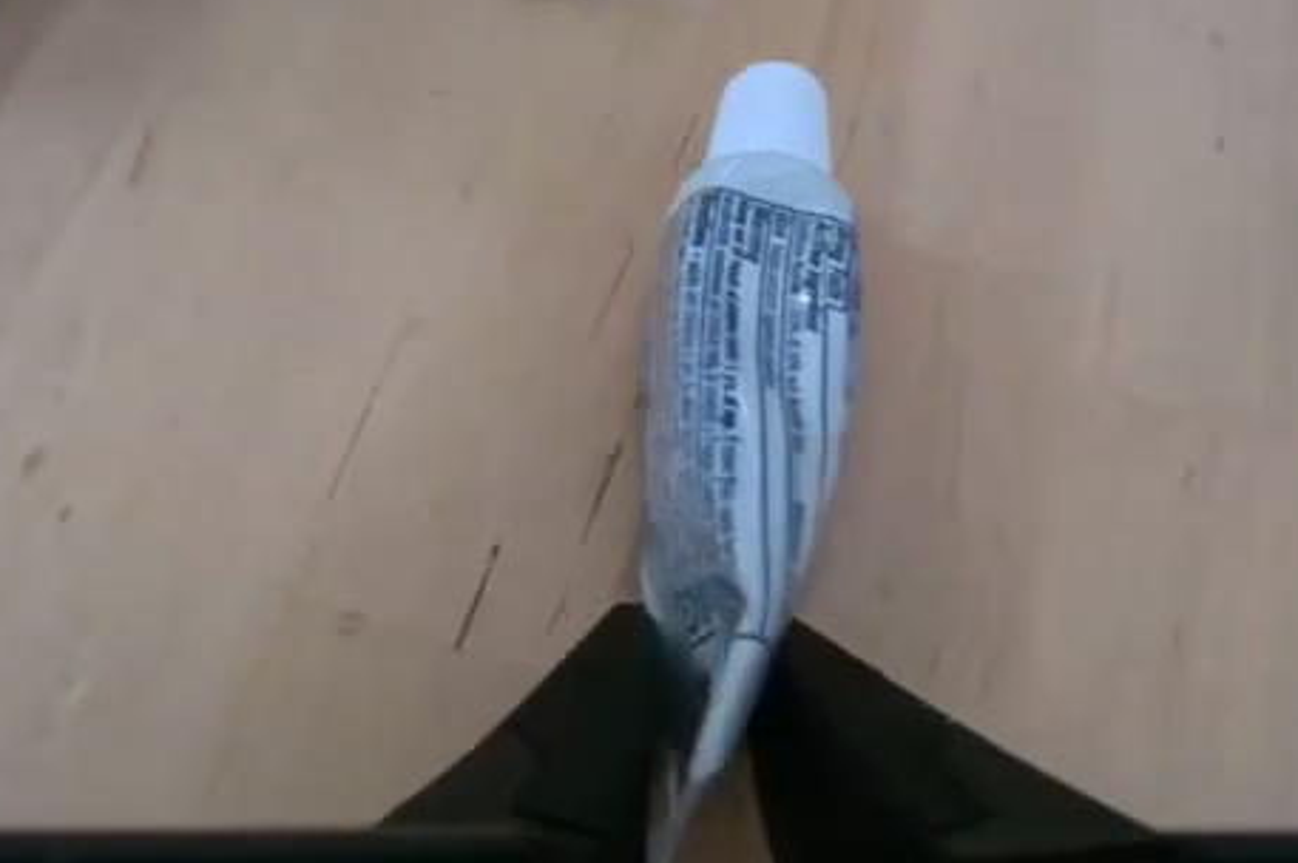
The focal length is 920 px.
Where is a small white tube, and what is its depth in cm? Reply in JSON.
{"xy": [751, 404], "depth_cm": 8.6}
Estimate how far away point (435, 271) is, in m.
0.12
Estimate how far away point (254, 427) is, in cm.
11.2
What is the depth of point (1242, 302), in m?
0.12
